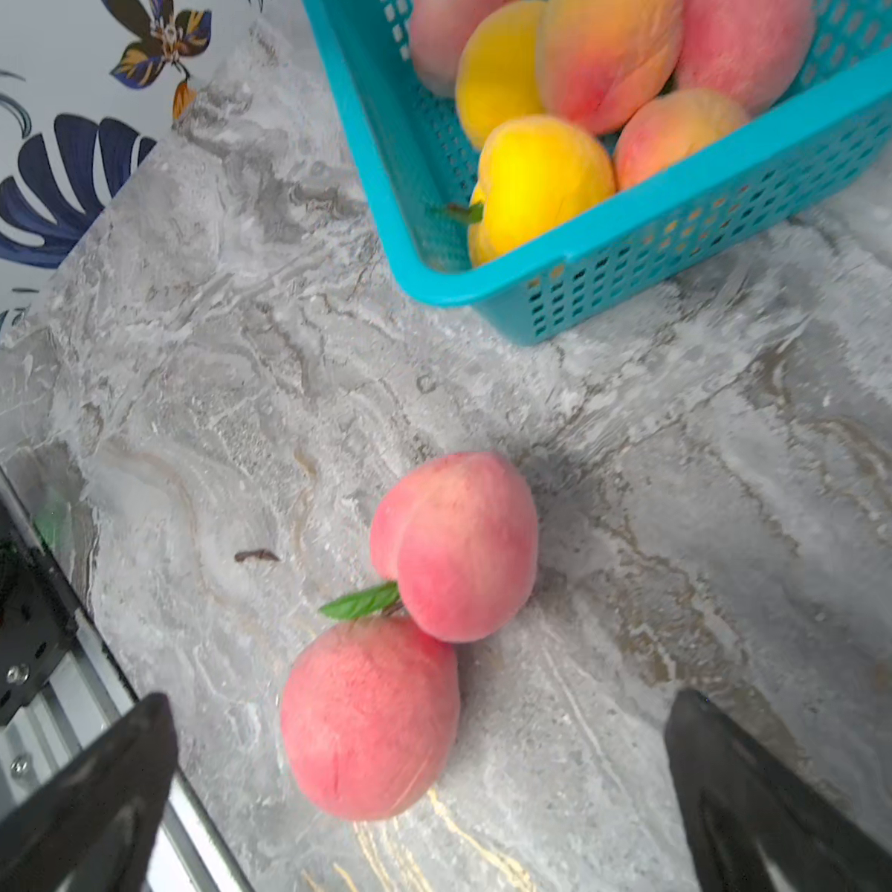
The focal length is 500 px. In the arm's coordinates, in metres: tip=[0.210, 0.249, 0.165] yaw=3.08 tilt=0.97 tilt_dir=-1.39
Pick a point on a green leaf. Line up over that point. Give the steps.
Green leaf: pixel (376, 599)
Spot straight below the gripper: (540, 711)
Error right in the picture ≈ -0.061 m
Error up in the picture ≈ 0.041 m
Picture right, in the arm's axes = (cos(yaw), sin(yaw)) = (cos(3.08), sin(3.08)) = (-0.998, 0.062)
Picture up, in the arm's axes = (-sin(yaw), cos(yaw)) = (-0.062, -0.998)
Move = error right × picture right + error up × picture up = -0.061 × (-0.998, 0.062) + 0.041 × (-0.062, -0.998) = (0.058, -0.045) m
New position = tip + move = (0.210, 0.249) + (0.058, -0.045) = (0.268, 0.204) m
Distance to move = √(0.058² + (-0.045)²) = 0.073 m
Lined up already (within 0.02 m)? 0.073 ≥ 0.02, so no
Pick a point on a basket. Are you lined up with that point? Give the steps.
Basket: pixel (887, 50)
Spot straight below the gripper: (540, 711)
Error right in the picture ≈ 0.146 m
Error up in the picture ≈ 0.181 m
Picture right, in the arm's axes = (cos(yaw), sin(yaw)) = (cos(3.08), sin(3.08)) = (-0.998, 0.062)
Picture up, in the arm's axes = (-sin(yaw), cos(yaw)) = (-0.062, -0.998)
Move = error right × picture right + error up × picture up = 0.146 × (-0.998, 0.062) + 0.181 × (-0.062, -0.998) = (-0.157, -0.172) m
New position = tip + move = (0.210, 0.249) + (-0.157, -0.172) = (0.053, 0.077) m
Distance to move = √((-0.157)² + (-0.172)²) = 0.233 m
Lined up (within 0.02 m)? 0.233 ≥ 0.02, so no
